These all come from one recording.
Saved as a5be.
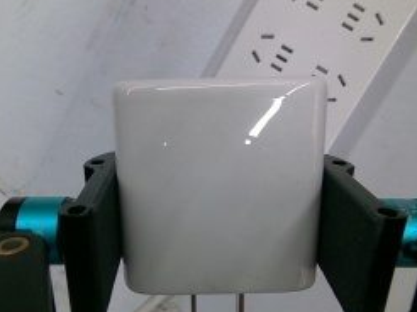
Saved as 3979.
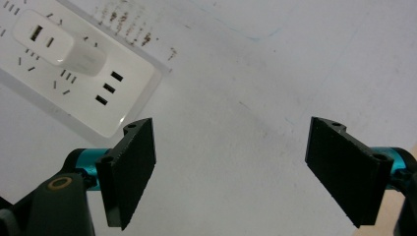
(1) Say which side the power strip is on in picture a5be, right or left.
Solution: right
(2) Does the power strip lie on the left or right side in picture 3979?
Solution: left
